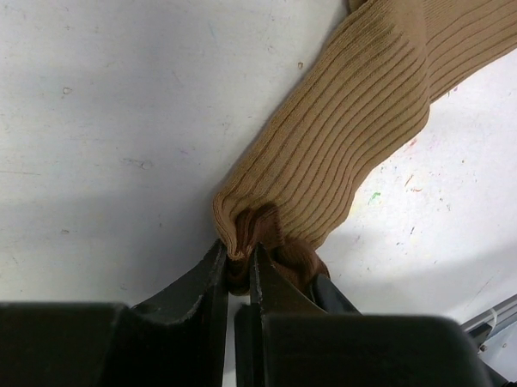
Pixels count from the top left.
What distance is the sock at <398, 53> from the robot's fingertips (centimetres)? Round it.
11 centimeters
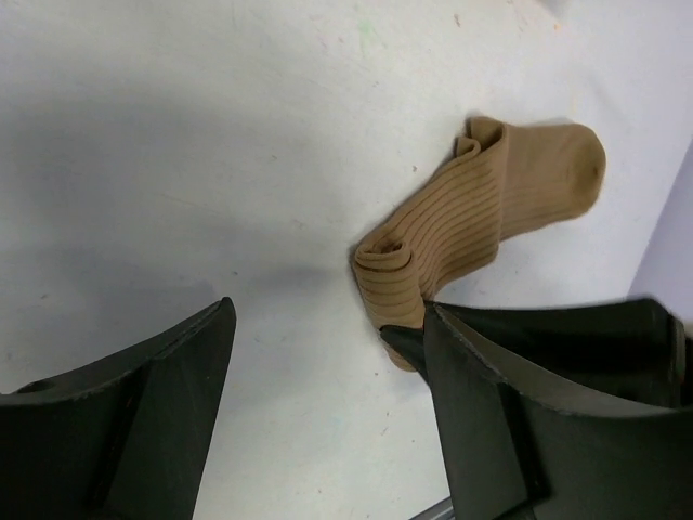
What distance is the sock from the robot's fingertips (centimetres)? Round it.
19 centimeters
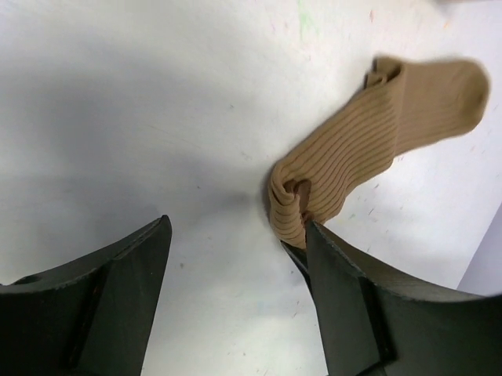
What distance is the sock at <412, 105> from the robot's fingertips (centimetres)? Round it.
20 centimeters
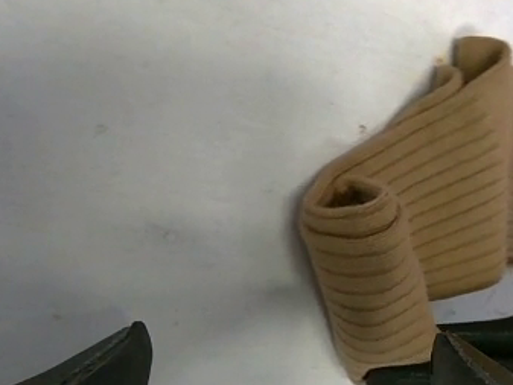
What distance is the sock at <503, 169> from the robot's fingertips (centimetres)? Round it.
11 centimeters
